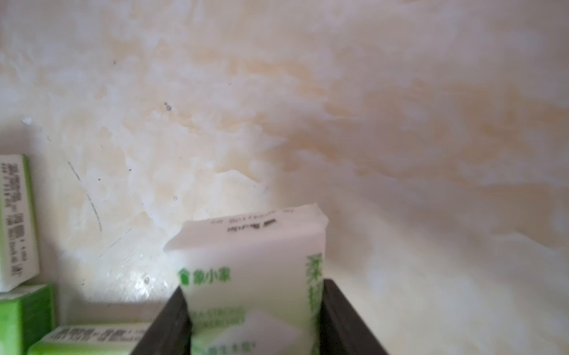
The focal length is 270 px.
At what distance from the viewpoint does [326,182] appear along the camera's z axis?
0.510ft

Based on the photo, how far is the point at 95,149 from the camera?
15.6 centimetres

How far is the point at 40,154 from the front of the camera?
0.157 metres

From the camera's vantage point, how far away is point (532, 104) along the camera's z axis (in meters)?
0.151

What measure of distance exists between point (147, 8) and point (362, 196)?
0.555ft

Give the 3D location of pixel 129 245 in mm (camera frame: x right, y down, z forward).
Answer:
(-97, 39, 159)

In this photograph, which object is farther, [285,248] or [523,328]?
[523,328]

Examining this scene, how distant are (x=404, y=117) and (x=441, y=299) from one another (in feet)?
0.300

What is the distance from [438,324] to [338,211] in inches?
2.91

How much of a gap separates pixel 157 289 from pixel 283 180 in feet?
0.325

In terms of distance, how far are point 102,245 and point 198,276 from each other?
12.7cm

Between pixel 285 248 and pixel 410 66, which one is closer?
pixel 285 248

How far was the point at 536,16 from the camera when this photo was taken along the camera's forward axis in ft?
0.491

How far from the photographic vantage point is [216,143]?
0.508ft

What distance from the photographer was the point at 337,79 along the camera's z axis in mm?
152

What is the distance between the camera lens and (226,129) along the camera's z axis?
154 millimetres

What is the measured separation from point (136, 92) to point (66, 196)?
0.259ft

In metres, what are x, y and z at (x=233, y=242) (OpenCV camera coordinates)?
(-0.014, 0.016, 0.073)

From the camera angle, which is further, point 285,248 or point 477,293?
point 477,293

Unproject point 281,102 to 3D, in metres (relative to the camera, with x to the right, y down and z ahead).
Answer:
(-0.002, -0.041, 0.153)

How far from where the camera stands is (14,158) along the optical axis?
5.79 inches
